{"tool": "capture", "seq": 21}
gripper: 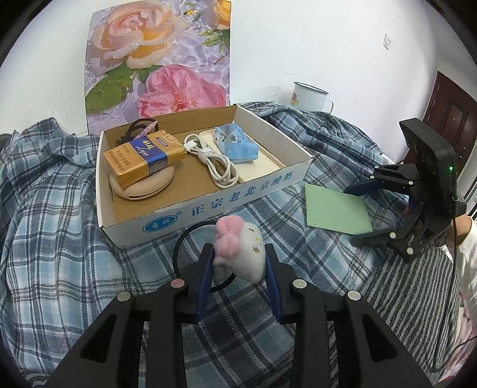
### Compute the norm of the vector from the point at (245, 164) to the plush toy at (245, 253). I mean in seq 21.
Straight line: 16.3 centimeters.

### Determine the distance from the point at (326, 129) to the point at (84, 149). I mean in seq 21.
54.4 centimeters

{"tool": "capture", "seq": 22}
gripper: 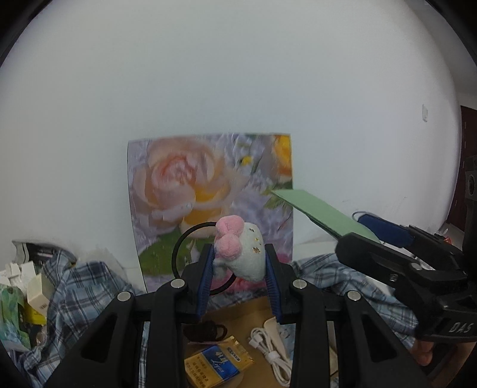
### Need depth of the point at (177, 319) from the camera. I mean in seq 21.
Roughly 6.0 centimeters from the viewpoint.

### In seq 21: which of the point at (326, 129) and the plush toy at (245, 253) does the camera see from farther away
The more distant is the point at (326, 129).

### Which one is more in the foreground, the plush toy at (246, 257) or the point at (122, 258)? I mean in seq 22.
The plush toy at (246, 257) sits closer.

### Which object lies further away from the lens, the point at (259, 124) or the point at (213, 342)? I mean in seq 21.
The point at (259, 124), I'd say.

